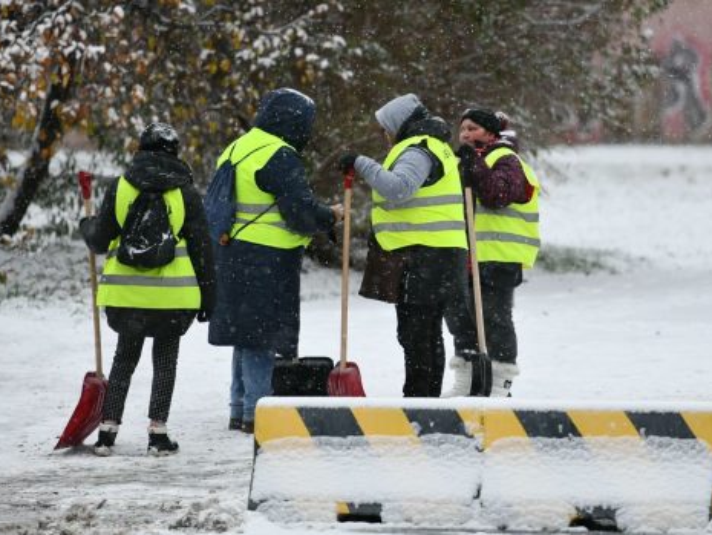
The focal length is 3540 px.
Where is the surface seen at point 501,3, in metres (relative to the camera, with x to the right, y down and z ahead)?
(1.49, -2.70, 36.33)

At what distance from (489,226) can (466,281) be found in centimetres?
126

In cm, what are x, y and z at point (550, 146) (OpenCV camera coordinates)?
(226, -141, 4120)

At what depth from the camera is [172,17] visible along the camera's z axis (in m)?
33.3

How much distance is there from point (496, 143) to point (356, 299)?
15.2m

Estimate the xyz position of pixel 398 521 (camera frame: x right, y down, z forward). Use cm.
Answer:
(16, 94, 1312)

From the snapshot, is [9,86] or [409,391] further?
[9,86]

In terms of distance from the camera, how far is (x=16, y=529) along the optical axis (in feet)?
42.5

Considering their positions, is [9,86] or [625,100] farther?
[625,100]

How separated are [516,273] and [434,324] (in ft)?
5.56

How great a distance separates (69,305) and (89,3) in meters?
2.92

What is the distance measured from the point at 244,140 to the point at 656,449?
5188 millimetres

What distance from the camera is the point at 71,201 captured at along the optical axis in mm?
36934

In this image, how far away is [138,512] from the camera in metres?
13.5

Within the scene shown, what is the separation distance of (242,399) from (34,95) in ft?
32.8

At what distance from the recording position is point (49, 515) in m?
13.4

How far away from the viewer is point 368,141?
36532 millimetres

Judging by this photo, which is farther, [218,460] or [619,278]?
[619,278]

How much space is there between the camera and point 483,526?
42.8 feet

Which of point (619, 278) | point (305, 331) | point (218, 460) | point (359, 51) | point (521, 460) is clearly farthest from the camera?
point (619, 278)

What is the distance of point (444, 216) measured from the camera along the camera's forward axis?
57.9 ft

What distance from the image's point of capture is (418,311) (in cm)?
1764

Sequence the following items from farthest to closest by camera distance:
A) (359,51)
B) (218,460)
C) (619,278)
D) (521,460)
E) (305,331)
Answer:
(619,278) > (359,51) > (305,331) > (218,460) > (521,460)
